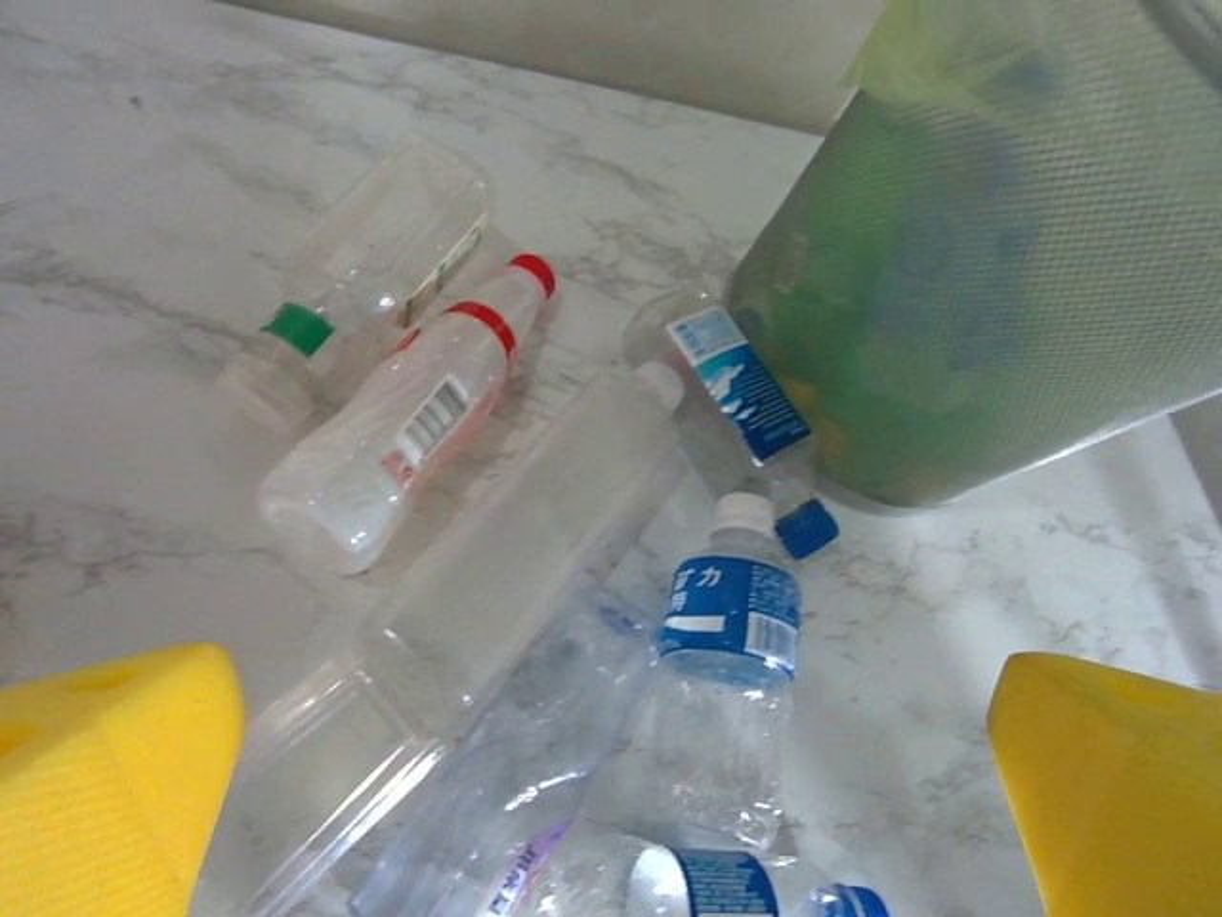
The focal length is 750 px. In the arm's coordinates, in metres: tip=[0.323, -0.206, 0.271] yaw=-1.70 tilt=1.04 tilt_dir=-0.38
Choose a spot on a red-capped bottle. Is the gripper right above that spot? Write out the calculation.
Red-capped bottle: pixel (409, 430)
Where the gripper would land: (398, 779)
Offset right in the picture ≈ -0.014 m
Offset up in the picture ≈ 0.136 m
Picture right, in the arm's axes = (cos(yaw), sin(yaw)) = (cos(-1.70), sin(-1.70)) = (-0.129, -0.992)
Picture up, in the arm's axes = (-sin(yaw), cos(yaw)) = (0.992, -0.129)
Move = offset right × picture right + offset up × picture up = -0.014 × (-0.129, -0.992) + 0.136 × (0.992, -0.129) = (0.137, -0.004) m
Goal = tip + move = (0.323, -0.206) + (0.137, -0.004) = (0.460, -0.210) m
Length of the move = √(0.137² + (-0.004)²) = 0.137 m
Lined up (within 0.02 m)? 0.137 ≥ 0.02, so no
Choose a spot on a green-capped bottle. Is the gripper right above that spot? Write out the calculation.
Green-capped bottle: pixel (375, 258)
Where the gripper would land: (398, 779)
Offset right in the picture ≈ -0.041 m
Offset up in the picture ≈ 0.223 m
Picture right, in the arm's axes = (cos(yaw), sin(yaw)) = (cos(-1.70), sin(-1.70)) = (-0.129, -0.992)
Picture up, in the arm's axes = (-sin(yaw), cos(yaw)) = (0.992, -0.129)
Move = offset right × picture right + offset up × picture up = -0.041 × (-0.129, -0.992) + 0.223 × (0.992, -0.129) = (0.227, 0.012) m
Goal = tip + move = (0.323, -0.206) + (0.227, 0.012) = (0.550, -0.194) m
Length of the move = √(0.227² + 0.012²) = 0.227 m
Lined up (within 0.02 m)? 0.227 ≥ 0.02, so no
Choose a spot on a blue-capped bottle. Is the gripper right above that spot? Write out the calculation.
Blue-capped bottle: pixel (737, 392)
Where the gripper would land: (398, 779)
Offset right in the picture ≈ 0.149 m
Offset up in the picture ≈ 0.193 m
Picture right, in the arm's axes = (cos(yaw), sin(yaw)) = (cos(-1.70), sin(-1.70)) = (-0.129, -0.992)
Picture up, in the arm's axes = (-sin(yaw), cos(yaw)) = (0.992, -0.129)
Move = offset right × picture right + offset up × picture up = 0.149 × (-0.129, -0.992) + 0.193 × (0.992, -0.129) = (0.172, -0.173) m
Goal = tip + move = (0.323, -0.206) + (0.172, -0.173) = (0.495, -0.379) m
Length of the move = √(0.172² + (-0.173)²) = 0.244 m
Lined up (within 0.02 m)? 0.244 ≥ 0.02, so no
